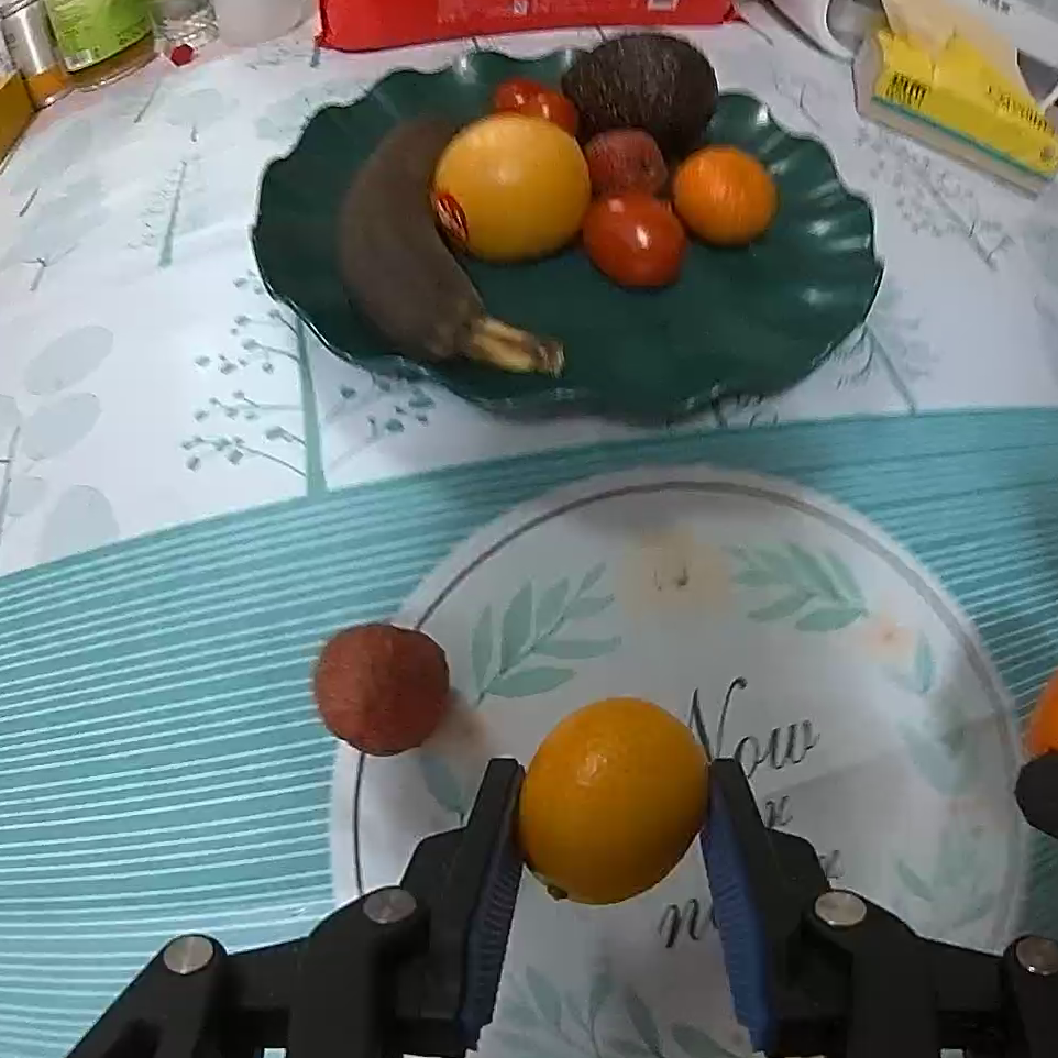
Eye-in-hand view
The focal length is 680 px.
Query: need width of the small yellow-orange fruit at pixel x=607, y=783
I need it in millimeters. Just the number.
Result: 30
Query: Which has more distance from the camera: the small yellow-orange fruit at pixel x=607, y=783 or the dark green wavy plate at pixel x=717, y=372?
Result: dark green wavy plate
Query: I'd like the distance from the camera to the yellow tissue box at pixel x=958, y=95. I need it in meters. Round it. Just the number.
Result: 0.27
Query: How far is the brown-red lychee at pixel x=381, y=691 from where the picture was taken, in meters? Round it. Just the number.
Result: 0.14
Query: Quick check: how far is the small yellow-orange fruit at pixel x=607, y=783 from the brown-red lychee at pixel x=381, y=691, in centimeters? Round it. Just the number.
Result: 6
